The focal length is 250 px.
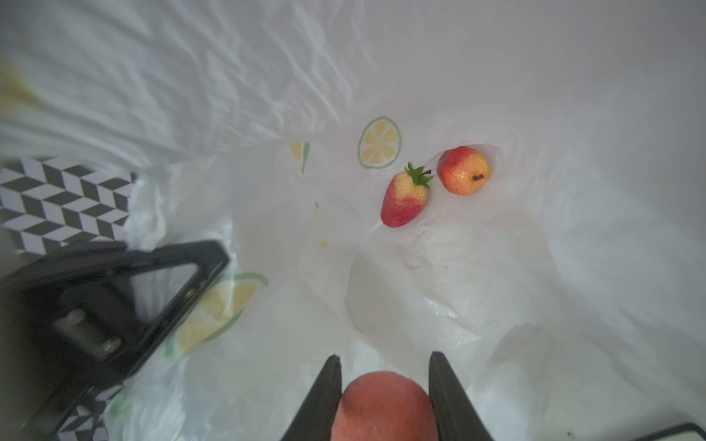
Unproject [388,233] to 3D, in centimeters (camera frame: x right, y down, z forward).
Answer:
(3.4, 1.6, 34.4)

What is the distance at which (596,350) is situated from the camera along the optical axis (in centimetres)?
19.1

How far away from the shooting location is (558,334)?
206 millimetres

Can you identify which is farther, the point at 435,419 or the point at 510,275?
the point at 510,275

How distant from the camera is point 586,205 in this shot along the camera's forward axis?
0.229 m

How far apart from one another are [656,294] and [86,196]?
667mm

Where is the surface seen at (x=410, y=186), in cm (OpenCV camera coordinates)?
(6.1, -4.2, 32.1)

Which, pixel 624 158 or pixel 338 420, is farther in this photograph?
pixel 624 158

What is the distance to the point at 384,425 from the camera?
7.1cm

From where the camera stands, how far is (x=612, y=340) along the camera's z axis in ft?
0.617

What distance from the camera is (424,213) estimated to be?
1.079 ft

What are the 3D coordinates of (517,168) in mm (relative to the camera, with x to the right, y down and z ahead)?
(174, -57, 280)

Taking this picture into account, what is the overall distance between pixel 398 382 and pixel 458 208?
0.831ft

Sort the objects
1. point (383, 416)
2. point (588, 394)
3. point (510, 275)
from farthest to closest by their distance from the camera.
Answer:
point (510, 275) → point (588, 394) → point (383, 416)

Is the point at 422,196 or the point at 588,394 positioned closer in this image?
the point at 588,394

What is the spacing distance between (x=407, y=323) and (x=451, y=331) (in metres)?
0.047

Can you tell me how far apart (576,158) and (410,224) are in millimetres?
184

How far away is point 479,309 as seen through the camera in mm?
244

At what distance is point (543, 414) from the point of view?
0.632 ft

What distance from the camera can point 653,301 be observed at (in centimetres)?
18.4

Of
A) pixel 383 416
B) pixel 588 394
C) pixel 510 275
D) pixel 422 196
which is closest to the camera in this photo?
pixel 383 416

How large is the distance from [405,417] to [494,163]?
293 mm

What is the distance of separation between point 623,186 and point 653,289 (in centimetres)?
8.5
